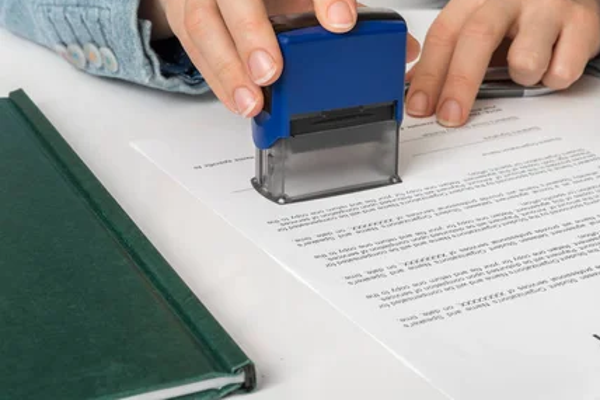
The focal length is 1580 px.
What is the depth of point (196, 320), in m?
0.607
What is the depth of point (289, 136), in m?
0.702
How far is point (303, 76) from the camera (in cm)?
69.1
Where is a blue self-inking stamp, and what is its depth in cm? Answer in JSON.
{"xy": [332, 108], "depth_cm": 70.4}
